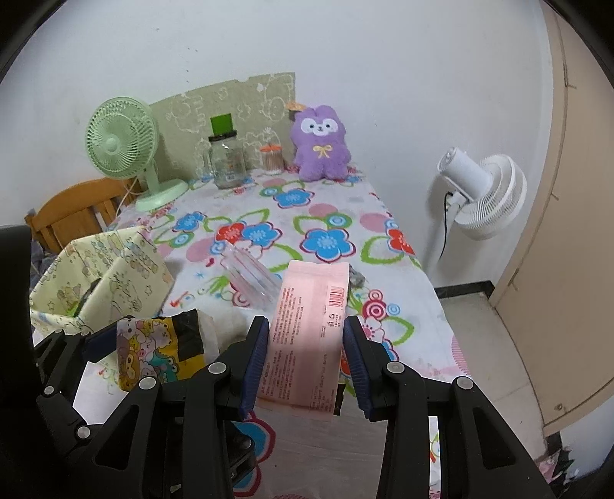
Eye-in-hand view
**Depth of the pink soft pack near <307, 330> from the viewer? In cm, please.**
11.7 cm

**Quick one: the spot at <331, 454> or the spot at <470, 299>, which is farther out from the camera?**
the spot at <470, 299>

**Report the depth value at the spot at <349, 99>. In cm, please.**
56.6 cm

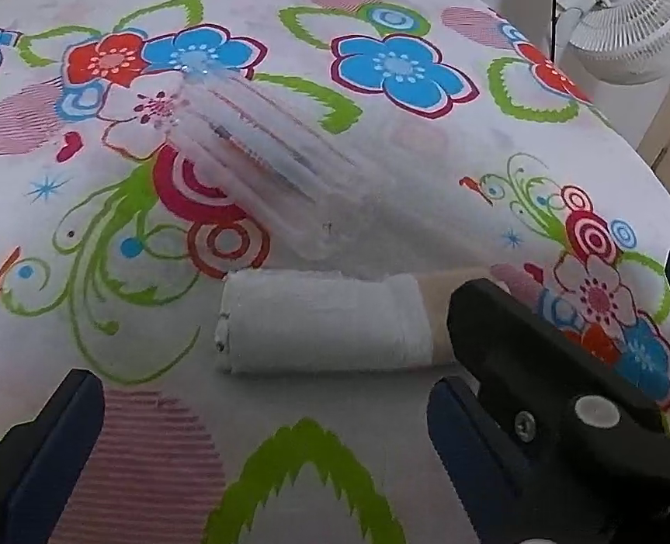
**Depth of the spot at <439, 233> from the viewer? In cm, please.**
18.2 cm

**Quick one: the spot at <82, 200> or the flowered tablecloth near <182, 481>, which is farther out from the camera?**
the spot at <82, 200>

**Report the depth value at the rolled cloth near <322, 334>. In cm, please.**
13.8 cm

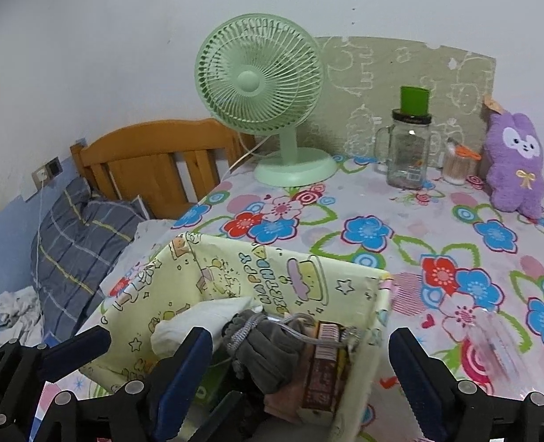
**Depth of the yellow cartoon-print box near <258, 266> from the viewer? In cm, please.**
22.7 cm

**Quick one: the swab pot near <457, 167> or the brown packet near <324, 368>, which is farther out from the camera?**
the swab pot

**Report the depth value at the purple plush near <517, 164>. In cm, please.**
34.0 cm

